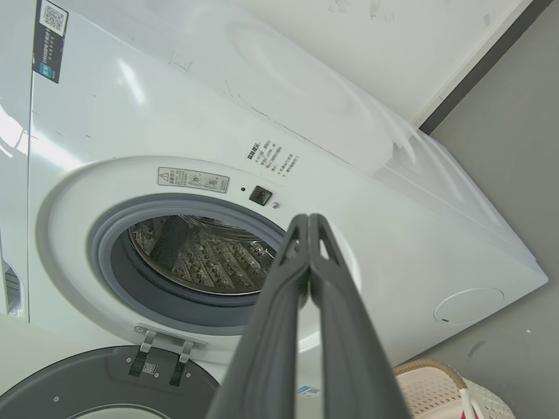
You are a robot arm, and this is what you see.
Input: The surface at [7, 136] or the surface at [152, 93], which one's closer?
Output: surface at [152, 93]
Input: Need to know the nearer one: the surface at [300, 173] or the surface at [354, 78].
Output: surface at [300, 173]
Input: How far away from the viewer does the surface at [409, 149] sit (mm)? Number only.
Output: 522
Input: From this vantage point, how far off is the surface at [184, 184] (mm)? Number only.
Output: 355
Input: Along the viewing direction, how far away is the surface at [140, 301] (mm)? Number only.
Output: 536
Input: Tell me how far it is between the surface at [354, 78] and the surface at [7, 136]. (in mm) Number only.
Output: 777
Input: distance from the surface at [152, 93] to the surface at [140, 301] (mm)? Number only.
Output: 403
